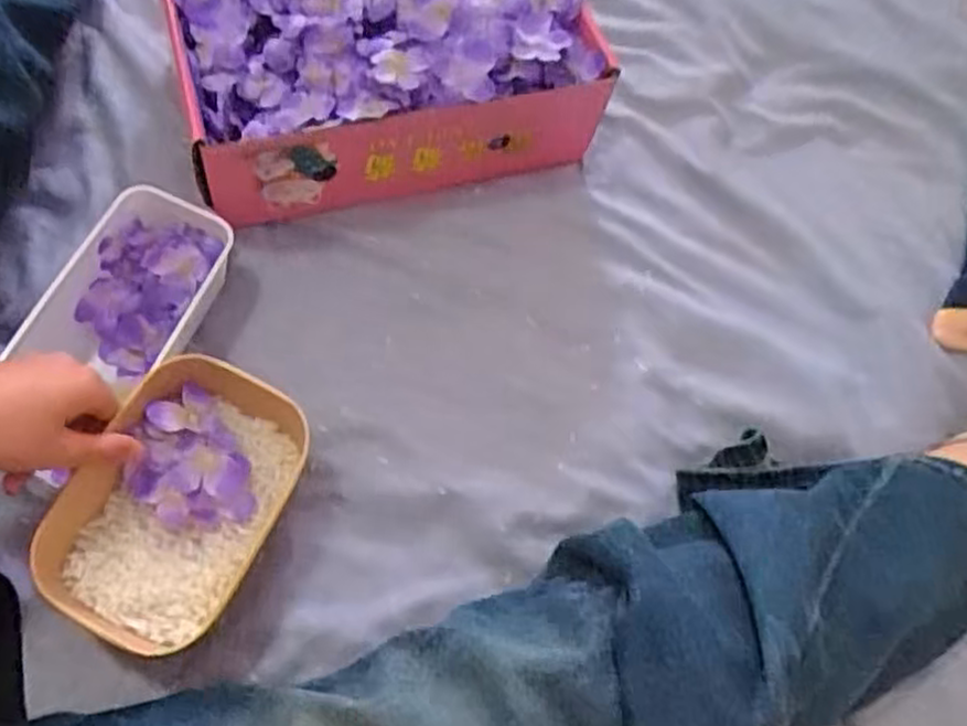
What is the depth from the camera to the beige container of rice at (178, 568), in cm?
51.4
